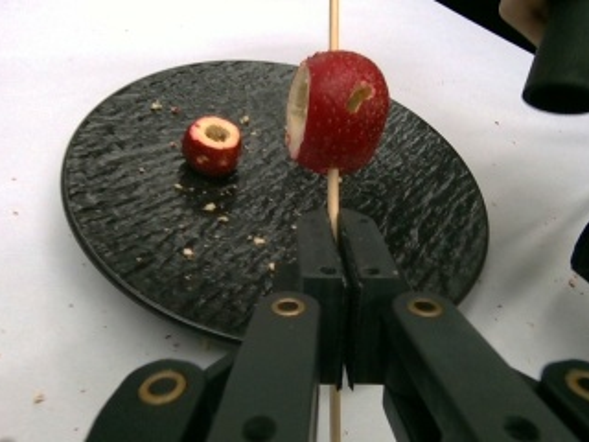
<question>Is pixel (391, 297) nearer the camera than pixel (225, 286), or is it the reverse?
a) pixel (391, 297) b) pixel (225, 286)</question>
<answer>a</answer>
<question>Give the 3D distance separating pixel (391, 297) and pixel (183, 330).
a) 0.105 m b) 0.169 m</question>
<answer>a</answer>
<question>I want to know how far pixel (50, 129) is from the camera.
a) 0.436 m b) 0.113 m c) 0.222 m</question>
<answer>c</answer>
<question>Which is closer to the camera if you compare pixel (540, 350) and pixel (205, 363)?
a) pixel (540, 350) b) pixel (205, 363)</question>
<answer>b</answer>
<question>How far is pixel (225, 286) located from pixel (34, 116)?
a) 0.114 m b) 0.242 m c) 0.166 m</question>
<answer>c</answer>
